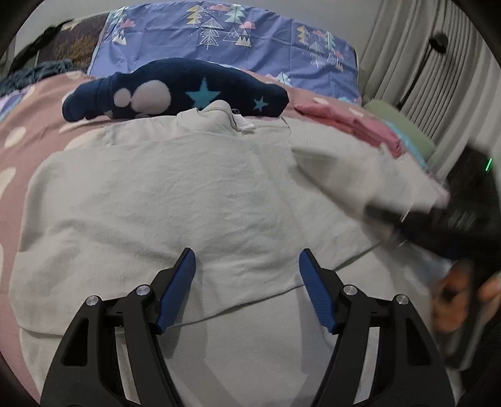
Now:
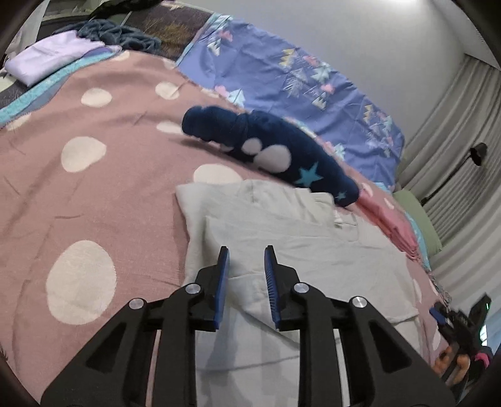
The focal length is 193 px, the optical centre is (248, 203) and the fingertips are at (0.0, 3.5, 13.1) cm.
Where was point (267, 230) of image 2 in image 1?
[113, 165]
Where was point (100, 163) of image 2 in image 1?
[11, 183]
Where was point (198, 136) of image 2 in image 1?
[81, 117]
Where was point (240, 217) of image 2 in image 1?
[83, 165]
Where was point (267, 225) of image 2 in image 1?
[113, 161]
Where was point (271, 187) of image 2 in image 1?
[135, 123]
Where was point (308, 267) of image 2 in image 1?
[173, 192]
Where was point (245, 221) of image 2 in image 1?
[87, 166]
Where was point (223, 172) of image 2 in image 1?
[88, 135]
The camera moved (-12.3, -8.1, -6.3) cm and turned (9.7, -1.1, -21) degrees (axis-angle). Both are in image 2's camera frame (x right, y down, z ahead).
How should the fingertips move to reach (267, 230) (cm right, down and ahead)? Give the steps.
Match in image 1: (113, 165)
Lens distortion: too large to triangulate
Depth by eye ≈ 20.9 cm
Right of the camera = (x − centre x) × depth ÷ focal length = (267 − 248) × 20.9 ÷ 193 = 2.1 cm
Down from the camera = (y − centre y) × depth ÷ focal length = (230 − 203) × 20.9 ÷ 193 = 2.9 cm
From the fingertips = (right, down, depth) − fingertips = (2.1, 2.9, 20.9) − (0.0, 3.5, 13.1) = (2.1, -0.6, 7.8) cm
Between the fingers? no
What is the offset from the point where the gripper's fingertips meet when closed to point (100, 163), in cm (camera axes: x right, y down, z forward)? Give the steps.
Match in image 1: (11, 183)
Lens distortion: too large to triangulate
Depth by eye ≈ 18.1 cm
Right of the camera ≈ -18.3 cm
Down from the camera ≈ -4.9 cm
From the fingertips = (right, down, depth) − fingertips = (-18.3, -4.9, 18.1) − (0.0, 3.5, 13.1) = (-18.3, -8.4, 5.0) cm
Between the fingers? no
